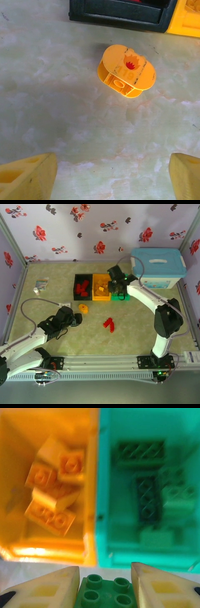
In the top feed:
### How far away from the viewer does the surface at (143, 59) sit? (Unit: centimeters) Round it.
It's 18 centimeters away.

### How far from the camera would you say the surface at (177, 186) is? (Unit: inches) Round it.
3 inches, roughly.

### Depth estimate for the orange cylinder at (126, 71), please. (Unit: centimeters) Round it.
Roughly 17 centimeters from the viewpoint.

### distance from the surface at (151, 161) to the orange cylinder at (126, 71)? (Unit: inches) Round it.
4 inches or so.

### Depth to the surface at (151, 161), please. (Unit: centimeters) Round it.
It's about 18 centimeters away.

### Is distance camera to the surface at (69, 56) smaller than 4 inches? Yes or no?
No

